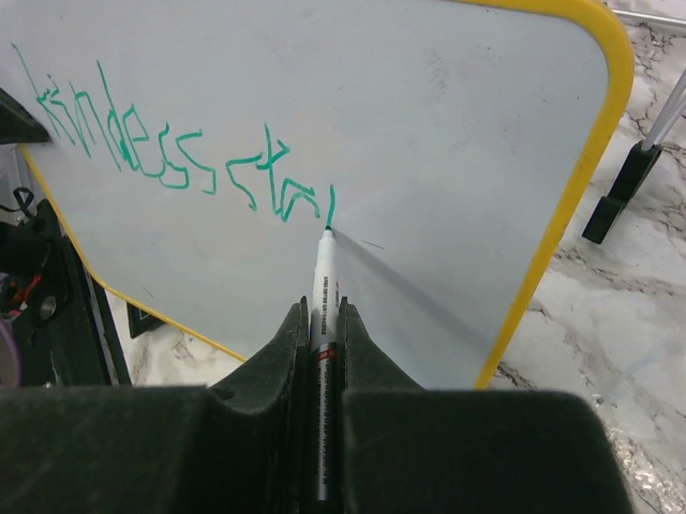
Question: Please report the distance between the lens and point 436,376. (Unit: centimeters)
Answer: Depth: 23.1 cm.

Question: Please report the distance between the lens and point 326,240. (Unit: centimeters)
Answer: Depth: 19.0 cm.

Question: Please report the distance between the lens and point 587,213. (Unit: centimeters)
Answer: Depth: 29.9 cm.

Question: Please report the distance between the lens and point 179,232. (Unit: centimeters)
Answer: Depth: 27.0 cm.

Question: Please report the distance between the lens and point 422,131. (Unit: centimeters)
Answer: Depth: 14.9 cm.

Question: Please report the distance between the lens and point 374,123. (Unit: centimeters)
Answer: Depth: 15.7 cm.

